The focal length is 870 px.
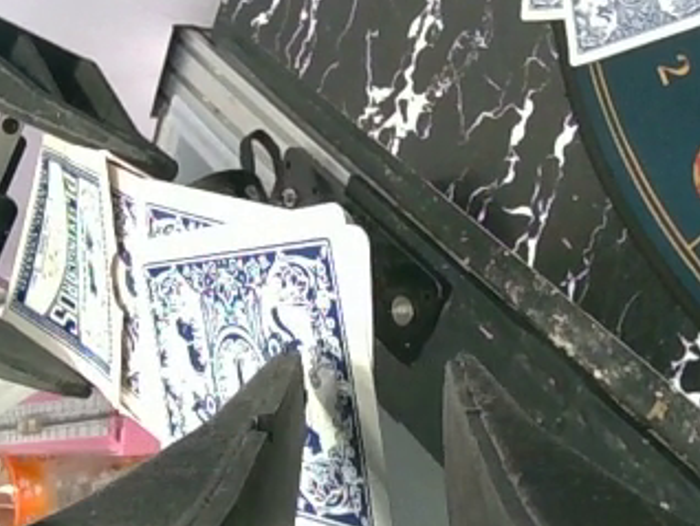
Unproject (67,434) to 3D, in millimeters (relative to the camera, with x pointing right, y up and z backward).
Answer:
(-255, -155, -787)

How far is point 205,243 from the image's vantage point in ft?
0.601

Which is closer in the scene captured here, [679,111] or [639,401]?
[679,111]

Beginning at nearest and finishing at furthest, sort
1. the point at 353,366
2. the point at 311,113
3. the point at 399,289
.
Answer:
the point at 353,366 < the point at 399,289 < the point at 311,113

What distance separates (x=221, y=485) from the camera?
0.291 feet

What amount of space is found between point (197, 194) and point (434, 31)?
1.355 ft

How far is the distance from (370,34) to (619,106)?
0.218m

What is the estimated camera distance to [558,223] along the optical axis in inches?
19.54

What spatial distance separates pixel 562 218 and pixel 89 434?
0.508 m

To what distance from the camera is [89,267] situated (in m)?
0.236

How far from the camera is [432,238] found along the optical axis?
1.914ft

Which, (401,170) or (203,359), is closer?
(203,359)

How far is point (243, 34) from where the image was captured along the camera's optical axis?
73.8 cm

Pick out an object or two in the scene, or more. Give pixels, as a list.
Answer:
- fanned cards [258, 351]

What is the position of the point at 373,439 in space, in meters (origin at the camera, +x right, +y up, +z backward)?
(0.004, -0.031, -0.151)

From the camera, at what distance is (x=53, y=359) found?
25.0 centimetres

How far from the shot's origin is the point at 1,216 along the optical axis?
0.292 metres

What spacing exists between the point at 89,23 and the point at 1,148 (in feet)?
1.685
